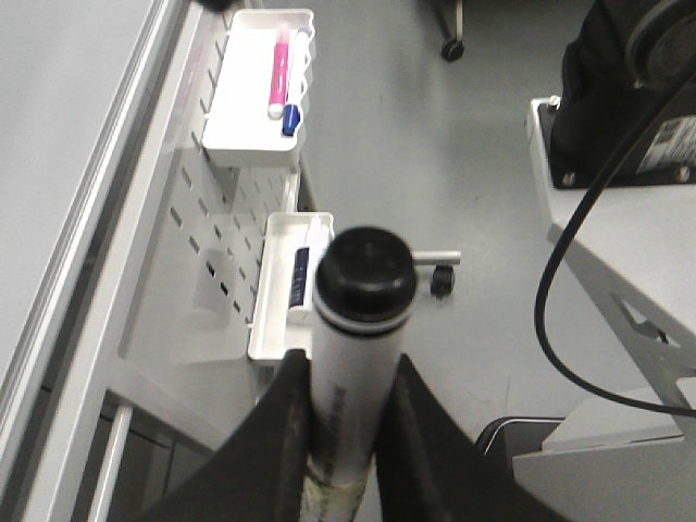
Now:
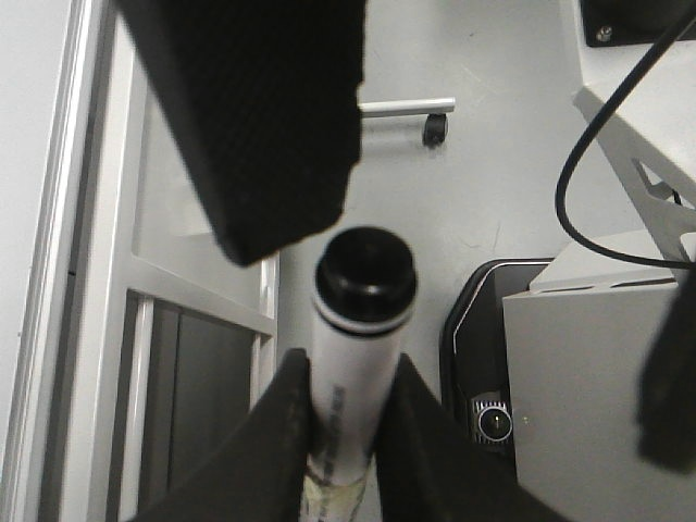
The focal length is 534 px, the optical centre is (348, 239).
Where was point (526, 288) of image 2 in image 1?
[539, 448]
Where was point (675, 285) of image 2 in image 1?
[684, 438]
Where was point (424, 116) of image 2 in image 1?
[432, 267]
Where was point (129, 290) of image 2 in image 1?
[109, 392]
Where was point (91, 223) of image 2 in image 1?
[85, 321]
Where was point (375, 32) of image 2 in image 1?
[388, 192]
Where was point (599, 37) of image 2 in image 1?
[565, 181]
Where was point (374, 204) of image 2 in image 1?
hidden
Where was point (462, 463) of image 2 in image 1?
on the gripper
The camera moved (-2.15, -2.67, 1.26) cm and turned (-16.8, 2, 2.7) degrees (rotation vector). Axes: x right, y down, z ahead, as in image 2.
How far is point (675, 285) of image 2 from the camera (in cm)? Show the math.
Same point in image 1: (684, 438)
Lens distortion: small
Without the rotation = (684, 438) rotated by (16.8, -2, -2.7) degrees = (645, 257)
Disparity in x = 645 - 675 = -30 px
Pixels from centre = 645 - 348 = 297 px
Depth = (focal length * move right - pixels from centre * move ahead) / disparity = (534 * (-2.15) - 297 * 1.26) / (-30) = (-1148.1 - 374.22) / (-30) = -1522.32 / (-30) = 50.7 cm
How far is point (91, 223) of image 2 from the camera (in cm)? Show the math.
Same point in image 1: (85, 321)
Lens distortion: small
Without the rotation = (85, 321) rotated by (16.8, -2, -2.7) degrees = (63, 176)
Disparity in y = 176 - 223 = -47 px
Pixels from centre = 176 - 239 = -63 px
Depth = (focal length * move down - pixels from centre * move ahead) / disparity = (534 * (-2.67) - (-63) * 1.26) / (-47) = (-1425.78 - (-79.38)) / (-47) = -1346.4 / (-47) = 28.6 cm
